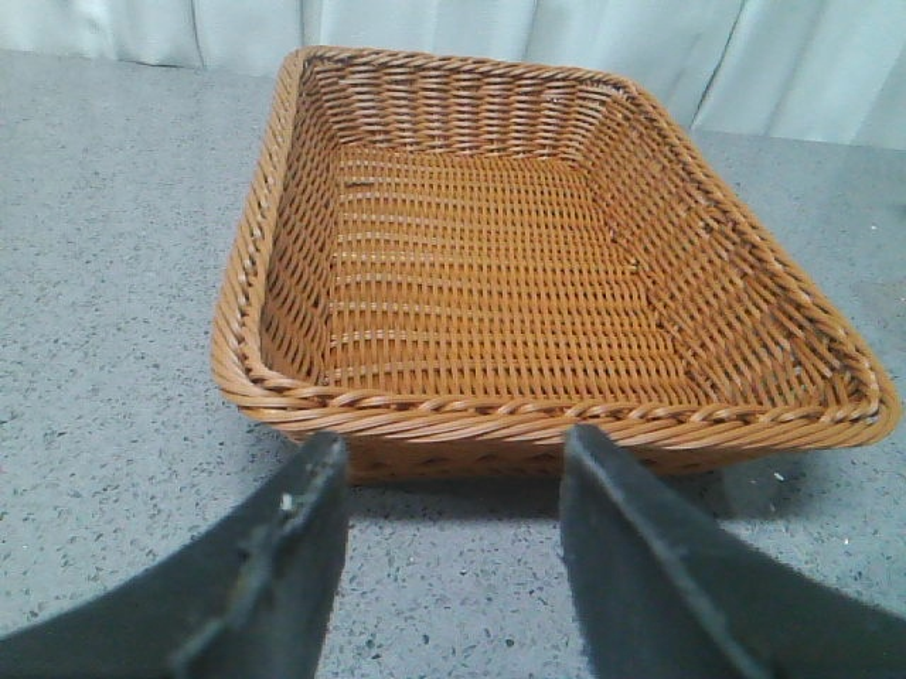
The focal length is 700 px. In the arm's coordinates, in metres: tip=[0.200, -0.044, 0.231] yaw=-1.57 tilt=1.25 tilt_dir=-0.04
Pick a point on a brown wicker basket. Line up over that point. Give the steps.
Brown wicker basket: at (491, 255)
Going straight down, the gripper lands: below the picture
Gap right in the picture: about 0.043 m
Gap up in the picture: about 0.257 m
Picture right, in the arm's axes = (cos(yaw), sin(yaw)) = (cos(-1.57), sin(-1.57)) = (0.001, -1.000)
Picture up, in the arm's axes = (-sin(yaw), cos(yaw)) = (1.000, 0.001)
Move = gap right * picture right + gap up * picture up = 0.043 * (0.001, -1.000) + 0.257 * (1.000, 0.001) = (0.257, -0.043) m
New position = tip + move = (0.200, -0.044) + (0.257, -0.043) = (0.457, -0.087) m
Length of the move = sqrt(0.257^2 + (-0.043)^2) = 0.261 m
Already lined up (within 0.02 m)? 0.261 >= 0.02, so no
